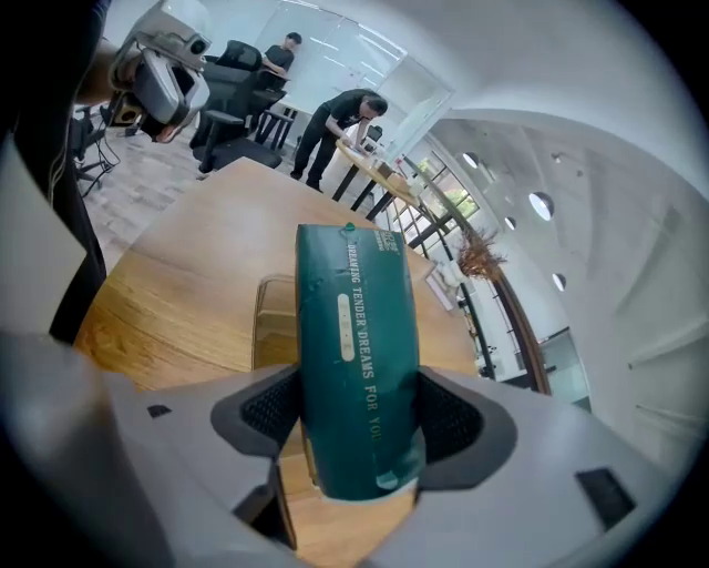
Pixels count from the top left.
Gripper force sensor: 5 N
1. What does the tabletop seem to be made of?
Wood, or something wood-look
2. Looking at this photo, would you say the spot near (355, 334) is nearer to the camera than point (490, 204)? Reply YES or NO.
YES.
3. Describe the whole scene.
A gripper holds a green package with printed lettering above a wooden table in a bright room with white walls. In the background, two people in dark clothes are near office chairs and another table, and a second gripper-like device is visible at the upper left. Round lights hang from the ceiling on the right.
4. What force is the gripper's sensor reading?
The gripper force sensor reads 5 N.
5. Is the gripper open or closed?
The gripper is closed around an object, with its jaws held apart by it.
